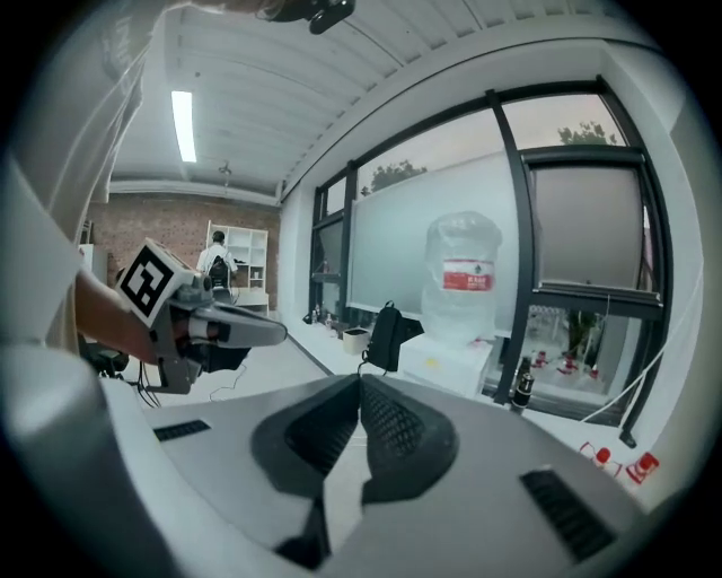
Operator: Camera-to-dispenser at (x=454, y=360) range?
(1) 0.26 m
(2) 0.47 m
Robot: 2
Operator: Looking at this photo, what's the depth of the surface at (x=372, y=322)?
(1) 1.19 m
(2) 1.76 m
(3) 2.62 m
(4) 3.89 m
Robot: 2
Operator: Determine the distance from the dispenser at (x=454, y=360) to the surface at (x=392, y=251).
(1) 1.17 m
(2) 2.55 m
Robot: 1
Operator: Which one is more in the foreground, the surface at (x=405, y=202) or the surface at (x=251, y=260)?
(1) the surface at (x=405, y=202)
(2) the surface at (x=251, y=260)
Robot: 1
